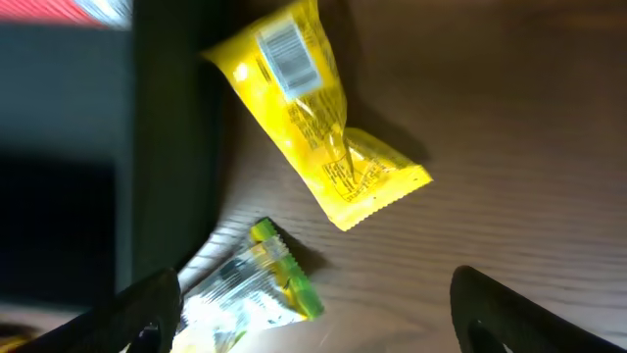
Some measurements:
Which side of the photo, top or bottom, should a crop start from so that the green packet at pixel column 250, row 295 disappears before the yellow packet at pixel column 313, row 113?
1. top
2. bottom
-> 2
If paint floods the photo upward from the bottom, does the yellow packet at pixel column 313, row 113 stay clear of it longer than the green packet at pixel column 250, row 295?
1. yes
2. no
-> 1
